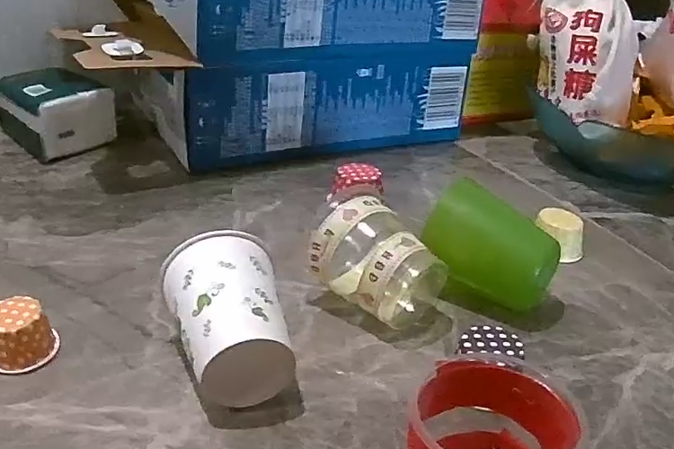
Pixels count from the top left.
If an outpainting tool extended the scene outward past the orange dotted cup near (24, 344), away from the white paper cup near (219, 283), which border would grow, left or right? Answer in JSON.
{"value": "left"}
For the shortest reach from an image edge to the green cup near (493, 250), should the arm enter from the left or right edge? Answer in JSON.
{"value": "right"}
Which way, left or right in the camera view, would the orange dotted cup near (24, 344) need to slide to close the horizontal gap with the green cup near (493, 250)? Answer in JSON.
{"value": "right"}
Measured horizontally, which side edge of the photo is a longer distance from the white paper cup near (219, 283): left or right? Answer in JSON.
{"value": "right"}
